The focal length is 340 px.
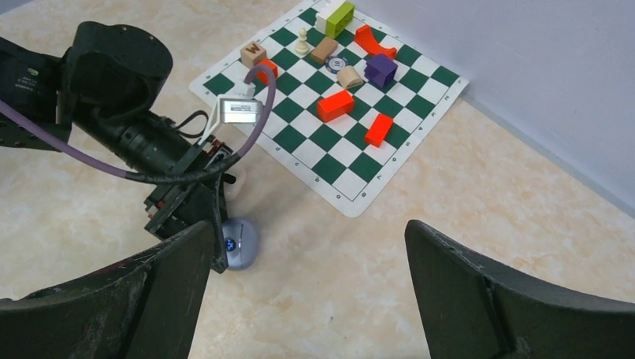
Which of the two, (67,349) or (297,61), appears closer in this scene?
(67,349)

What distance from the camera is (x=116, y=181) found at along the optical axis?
455 millimetres

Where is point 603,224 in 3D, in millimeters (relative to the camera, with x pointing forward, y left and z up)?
(480, -410, -65)

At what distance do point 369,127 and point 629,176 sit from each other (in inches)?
15.11

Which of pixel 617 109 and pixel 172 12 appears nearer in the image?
pixel 617 109

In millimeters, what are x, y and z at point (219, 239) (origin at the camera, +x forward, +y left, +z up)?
(330, 95, -58)

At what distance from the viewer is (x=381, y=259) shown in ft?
1.427

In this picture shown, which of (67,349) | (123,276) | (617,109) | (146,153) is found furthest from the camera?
(617,109)

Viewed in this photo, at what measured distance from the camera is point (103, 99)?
288 mm

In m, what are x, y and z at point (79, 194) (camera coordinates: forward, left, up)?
(0.443, 0.312, -0.020)

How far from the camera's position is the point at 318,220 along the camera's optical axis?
0.452 meters

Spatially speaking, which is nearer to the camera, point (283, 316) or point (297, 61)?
point (283, 316)

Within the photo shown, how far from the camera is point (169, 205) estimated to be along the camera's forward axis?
0.318 m

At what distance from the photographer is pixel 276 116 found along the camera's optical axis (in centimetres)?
51.8

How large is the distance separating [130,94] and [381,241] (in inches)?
12.89

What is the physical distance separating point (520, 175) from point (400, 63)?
26.2 cm

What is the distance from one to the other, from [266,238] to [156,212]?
15.6cm

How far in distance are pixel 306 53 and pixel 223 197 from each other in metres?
0.302

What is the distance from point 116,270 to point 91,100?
257 millimetres

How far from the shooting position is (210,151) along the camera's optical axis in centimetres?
35.6

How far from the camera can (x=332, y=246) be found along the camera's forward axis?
0.438 meters

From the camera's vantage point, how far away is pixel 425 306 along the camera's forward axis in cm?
12.2

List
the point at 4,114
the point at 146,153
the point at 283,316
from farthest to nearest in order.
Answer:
the point at 283,316 → the point at 146,153 → the point at 4,114
